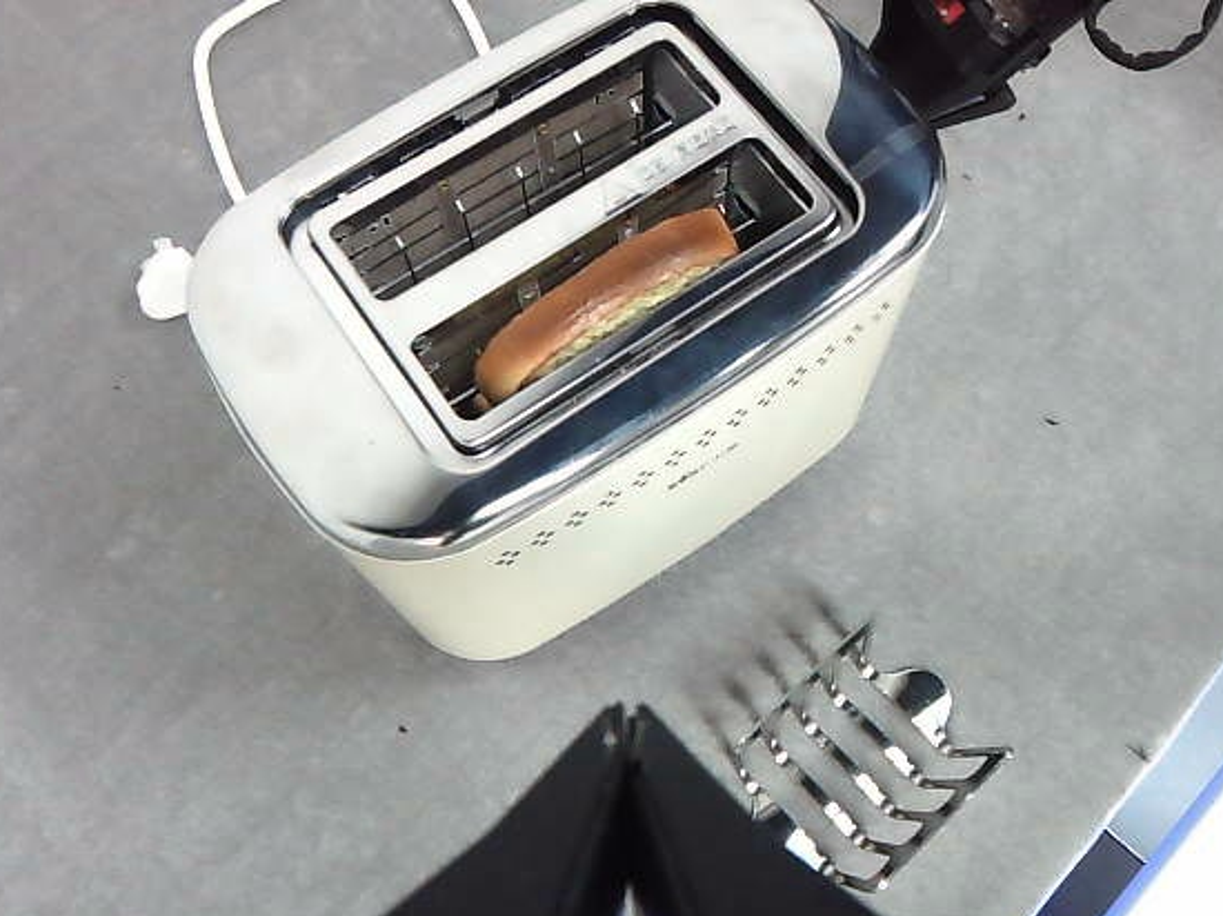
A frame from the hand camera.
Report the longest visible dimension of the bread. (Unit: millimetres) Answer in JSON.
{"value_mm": 100}
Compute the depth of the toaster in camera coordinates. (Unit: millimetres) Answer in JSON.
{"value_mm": 332}
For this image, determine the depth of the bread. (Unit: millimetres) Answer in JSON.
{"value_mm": 329}
